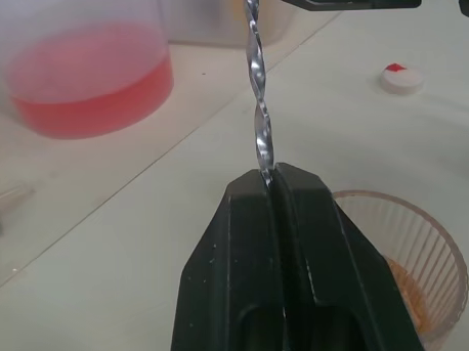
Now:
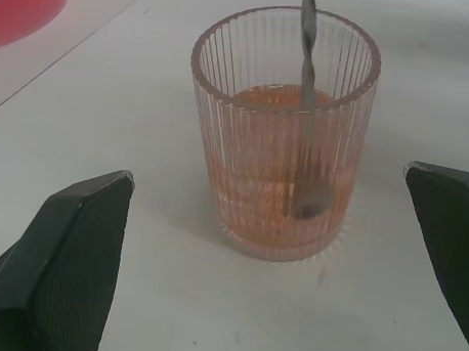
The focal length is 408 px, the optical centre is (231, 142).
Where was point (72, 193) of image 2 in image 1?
on the gripper
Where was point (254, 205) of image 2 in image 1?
out of view
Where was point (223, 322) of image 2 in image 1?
out of view
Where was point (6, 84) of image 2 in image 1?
[110, 173]
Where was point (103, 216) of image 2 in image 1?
on the gripper
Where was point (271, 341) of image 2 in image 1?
out of view
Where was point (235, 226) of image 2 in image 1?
out of view
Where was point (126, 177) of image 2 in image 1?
on the gripper
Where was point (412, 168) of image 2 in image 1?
on the gripper
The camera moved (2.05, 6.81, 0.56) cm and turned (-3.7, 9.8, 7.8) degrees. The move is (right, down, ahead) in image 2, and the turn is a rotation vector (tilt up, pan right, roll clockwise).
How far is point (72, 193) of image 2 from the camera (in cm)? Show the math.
Match in image 1: it moves with the camera, so can't triangulate
Depth by eye: about 7.5 cm
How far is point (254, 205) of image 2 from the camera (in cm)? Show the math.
Match in image 1: out of view, so can't triangulate
Depth by eye: about 17.3 cm
